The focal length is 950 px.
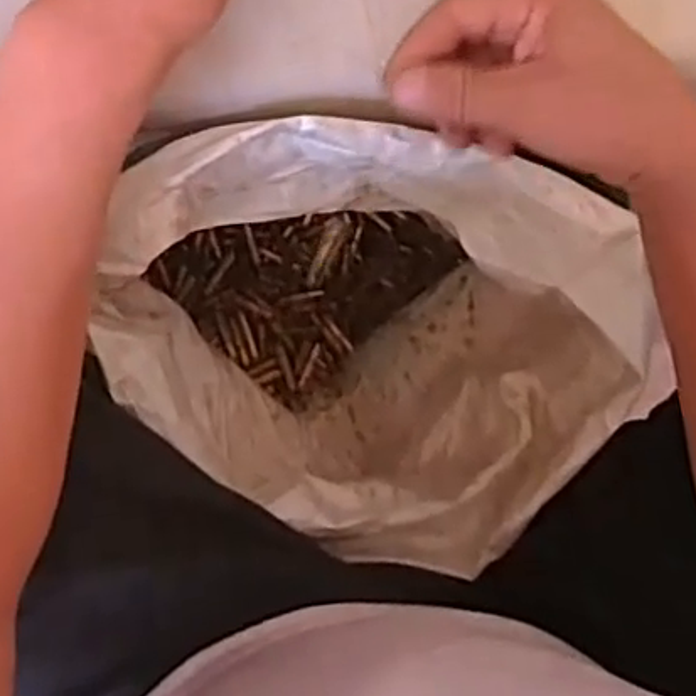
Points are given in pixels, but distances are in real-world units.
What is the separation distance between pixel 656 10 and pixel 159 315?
0.324 m

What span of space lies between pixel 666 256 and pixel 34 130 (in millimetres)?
277

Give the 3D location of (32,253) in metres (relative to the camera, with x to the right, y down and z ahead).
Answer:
(-0.115, -0.034, 0.338)

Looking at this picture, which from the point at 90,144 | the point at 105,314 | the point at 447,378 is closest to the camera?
the point at 90,144

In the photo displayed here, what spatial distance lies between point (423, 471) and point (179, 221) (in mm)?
271

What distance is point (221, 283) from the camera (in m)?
0.796

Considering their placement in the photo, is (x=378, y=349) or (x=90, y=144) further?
(x=378, y=349)

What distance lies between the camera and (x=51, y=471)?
373 millimetres

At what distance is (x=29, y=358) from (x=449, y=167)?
0.268 metres

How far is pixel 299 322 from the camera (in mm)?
825

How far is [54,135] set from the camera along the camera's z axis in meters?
0.339

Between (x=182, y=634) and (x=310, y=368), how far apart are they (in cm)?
36.7

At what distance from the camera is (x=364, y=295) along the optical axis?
2.839 feet

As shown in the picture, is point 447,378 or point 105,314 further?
point 447,378

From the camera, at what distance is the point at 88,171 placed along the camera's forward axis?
13.80 inches

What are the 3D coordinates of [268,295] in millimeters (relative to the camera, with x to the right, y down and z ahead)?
(-68, -46, 811)

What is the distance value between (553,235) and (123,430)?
0.242 metres

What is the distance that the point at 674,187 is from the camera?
410mm

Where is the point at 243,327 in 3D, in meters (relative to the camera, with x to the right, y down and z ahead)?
(-0.089, -0.019, 0.800)

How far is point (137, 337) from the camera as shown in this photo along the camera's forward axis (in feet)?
1.629

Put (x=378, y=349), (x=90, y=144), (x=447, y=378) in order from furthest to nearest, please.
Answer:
1. (x=378, y=349)
2. (x=447, y=378)
3. (x=90, y=144)

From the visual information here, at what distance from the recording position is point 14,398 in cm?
34.1
